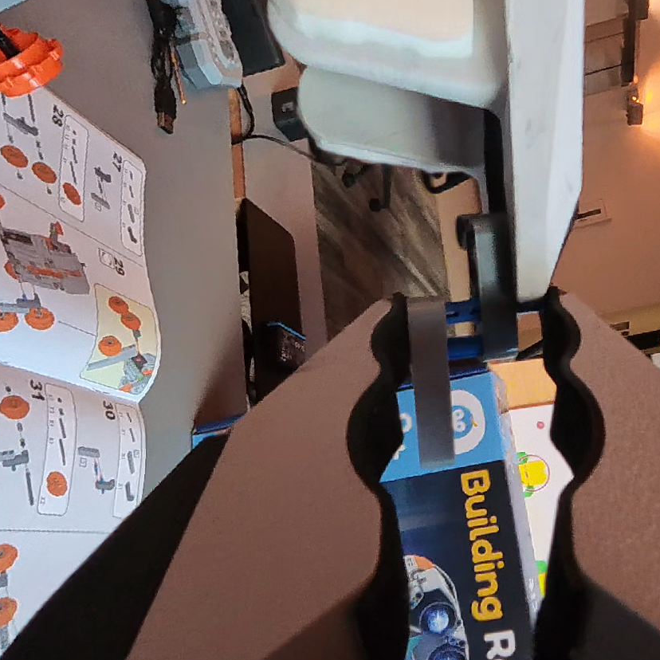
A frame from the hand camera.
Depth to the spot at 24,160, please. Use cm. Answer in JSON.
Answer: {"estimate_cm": 42.3}
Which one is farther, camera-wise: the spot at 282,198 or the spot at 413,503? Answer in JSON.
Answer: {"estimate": "spot at 282,198"}
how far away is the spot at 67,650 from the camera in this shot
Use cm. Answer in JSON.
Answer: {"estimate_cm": 7.3}
